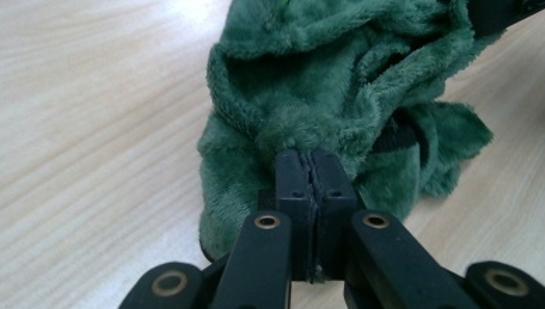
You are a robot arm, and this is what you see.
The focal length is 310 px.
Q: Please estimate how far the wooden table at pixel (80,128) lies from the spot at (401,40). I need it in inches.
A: 7 inches.
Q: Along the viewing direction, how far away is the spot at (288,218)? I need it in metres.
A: 0.07 metres.
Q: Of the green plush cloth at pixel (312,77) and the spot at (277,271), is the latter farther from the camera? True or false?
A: False.
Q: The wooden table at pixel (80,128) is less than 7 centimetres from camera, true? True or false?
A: False.
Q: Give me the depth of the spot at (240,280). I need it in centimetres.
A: 5 centimetres.
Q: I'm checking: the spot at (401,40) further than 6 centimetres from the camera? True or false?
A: True.
